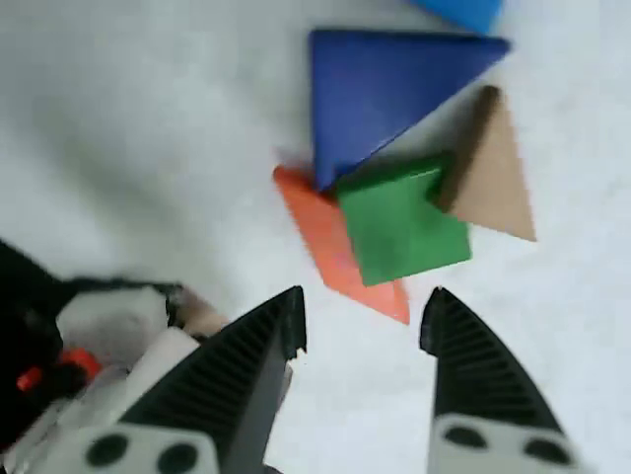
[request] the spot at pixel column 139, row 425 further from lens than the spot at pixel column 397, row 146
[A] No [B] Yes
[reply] A
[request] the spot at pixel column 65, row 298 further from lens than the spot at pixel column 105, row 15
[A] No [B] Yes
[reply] B
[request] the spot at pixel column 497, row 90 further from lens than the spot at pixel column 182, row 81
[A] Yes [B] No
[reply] B
